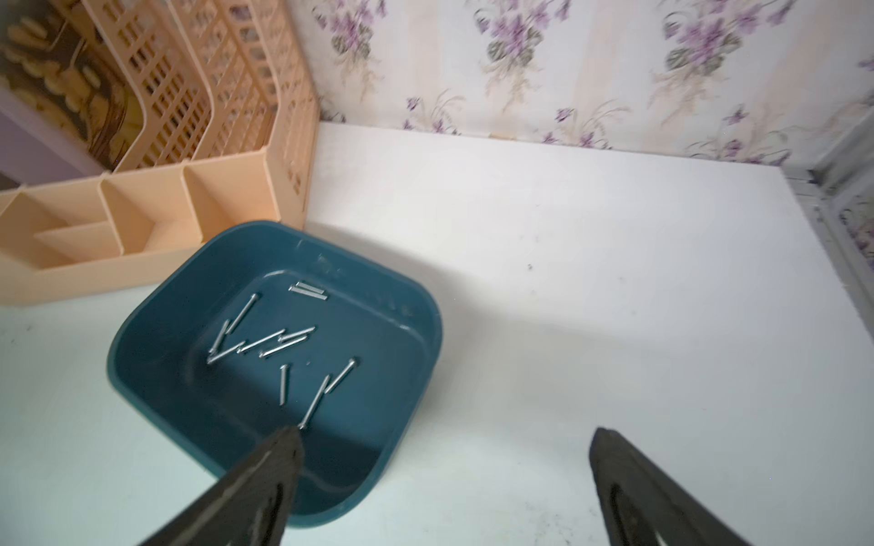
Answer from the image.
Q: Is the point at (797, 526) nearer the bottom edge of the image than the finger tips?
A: yes
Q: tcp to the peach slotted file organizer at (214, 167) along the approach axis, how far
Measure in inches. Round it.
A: about 10 in
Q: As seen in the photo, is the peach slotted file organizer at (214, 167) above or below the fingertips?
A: above
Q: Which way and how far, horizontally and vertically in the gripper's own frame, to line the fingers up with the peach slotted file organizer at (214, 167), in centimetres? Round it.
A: 24 cm left, 4 cm up
